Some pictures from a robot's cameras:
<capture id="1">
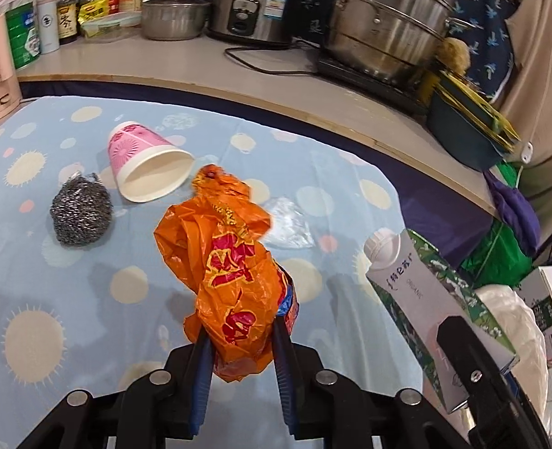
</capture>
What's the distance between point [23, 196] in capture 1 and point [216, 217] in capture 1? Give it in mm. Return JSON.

{"answer_mm": 282}

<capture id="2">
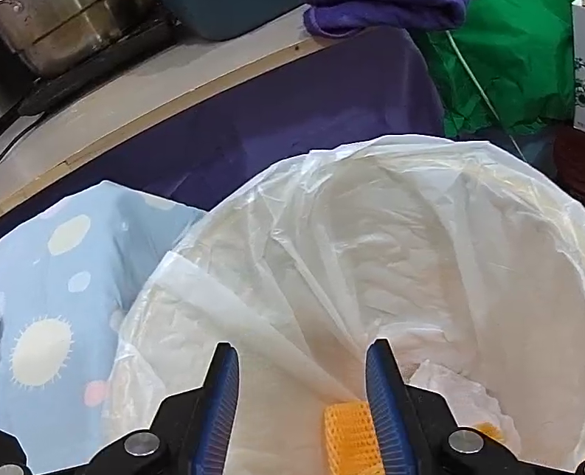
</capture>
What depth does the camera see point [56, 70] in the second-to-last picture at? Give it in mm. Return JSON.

{"answer_mm": 396}

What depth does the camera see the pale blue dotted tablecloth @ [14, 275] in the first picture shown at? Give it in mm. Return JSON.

{"answer_mm": 167}

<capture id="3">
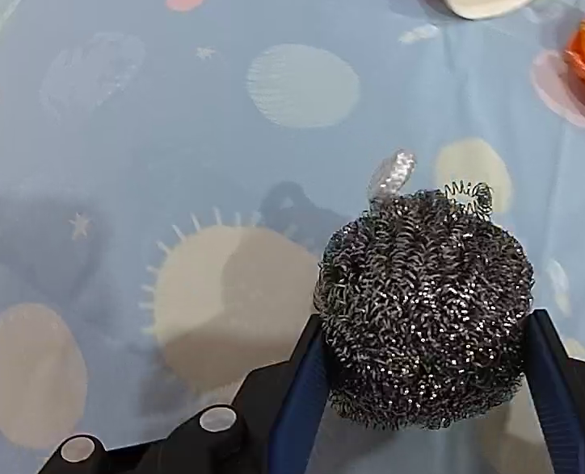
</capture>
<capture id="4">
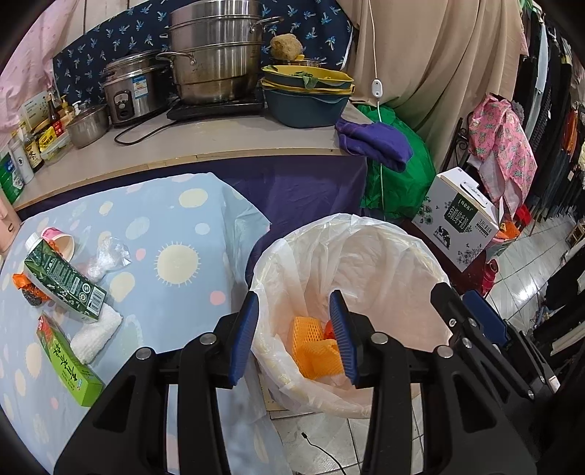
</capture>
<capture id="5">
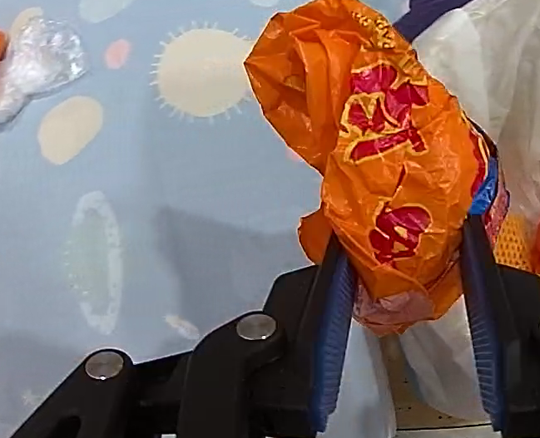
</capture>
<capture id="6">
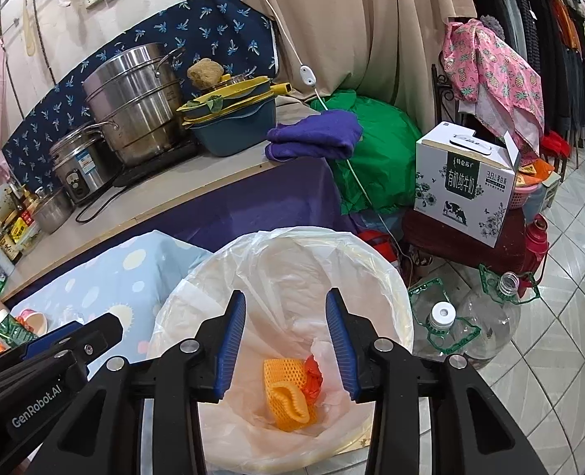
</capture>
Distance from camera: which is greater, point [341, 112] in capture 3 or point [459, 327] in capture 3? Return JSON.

{"answer": "point [341, 112] in capture 3"}

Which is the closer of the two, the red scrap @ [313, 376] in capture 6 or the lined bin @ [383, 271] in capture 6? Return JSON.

{"answer": "lined bin"}

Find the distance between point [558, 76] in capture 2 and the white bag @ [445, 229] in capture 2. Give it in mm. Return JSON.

{"answer_mm": 453}

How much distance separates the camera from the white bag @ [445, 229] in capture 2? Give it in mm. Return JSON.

{"answer_mm": 269}

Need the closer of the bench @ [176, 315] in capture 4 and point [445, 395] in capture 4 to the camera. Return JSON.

{"answer": "point [445, 395] in capture 4"}

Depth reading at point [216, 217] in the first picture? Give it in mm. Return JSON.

{"answer_mm": 109}

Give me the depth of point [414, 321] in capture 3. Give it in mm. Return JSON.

{"answer_mm": 98}

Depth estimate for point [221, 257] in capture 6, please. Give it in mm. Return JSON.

{"answer_mm": 285}

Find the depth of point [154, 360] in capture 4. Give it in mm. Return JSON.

{"answer_mm": 63}

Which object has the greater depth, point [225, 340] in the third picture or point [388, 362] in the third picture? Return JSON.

{"answer": "point [225, 340] in the third picture"}

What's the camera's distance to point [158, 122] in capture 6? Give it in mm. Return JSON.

{"answer_mm": 558}

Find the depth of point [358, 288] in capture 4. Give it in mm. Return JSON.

{"answer_mm": 390}

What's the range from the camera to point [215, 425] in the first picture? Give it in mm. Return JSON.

{"answer_mm": 154}

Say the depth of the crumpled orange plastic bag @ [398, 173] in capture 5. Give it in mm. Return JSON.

{"answer_mm": 99}

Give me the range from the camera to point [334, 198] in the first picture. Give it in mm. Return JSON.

{"answer_mm": 333}

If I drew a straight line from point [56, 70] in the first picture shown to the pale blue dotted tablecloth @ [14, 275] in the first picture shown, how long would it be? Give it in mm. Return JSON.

{"answer_mm": 504}

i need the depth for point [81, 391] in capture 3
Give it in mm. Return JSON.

{"answer_mm": 154}

